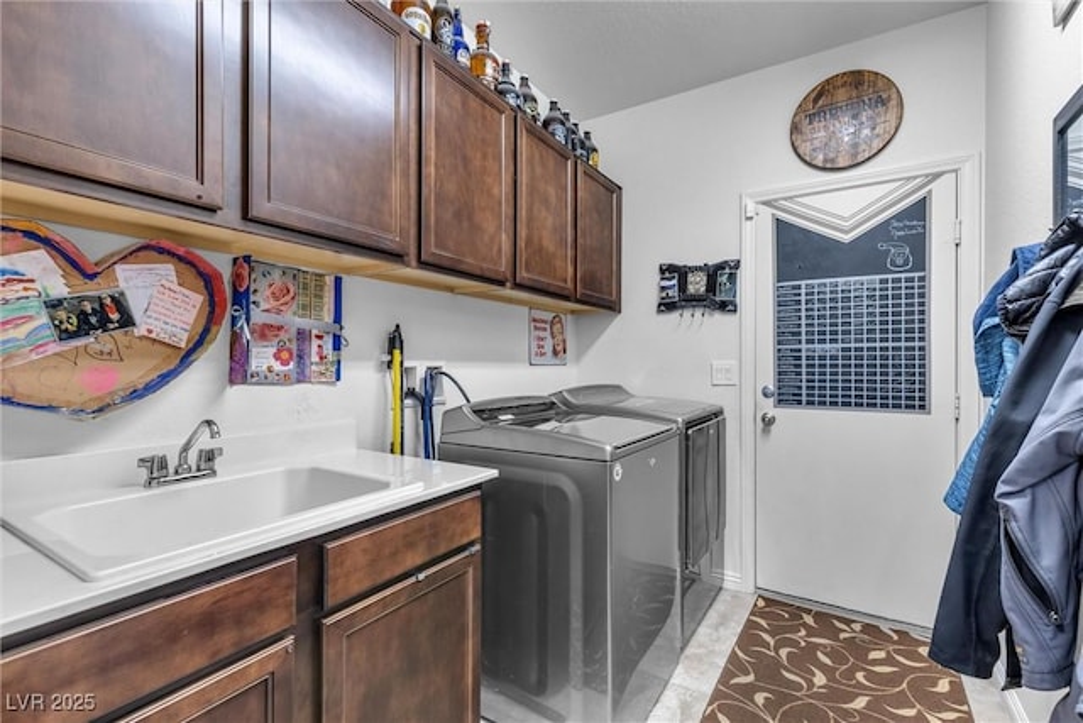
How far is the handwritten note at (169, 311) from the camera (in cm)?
132.4
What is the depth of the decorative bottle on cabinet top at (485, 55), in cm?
197.1
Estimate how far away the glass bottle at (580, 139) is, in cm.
260.7
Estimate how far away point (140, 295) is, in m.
1.263
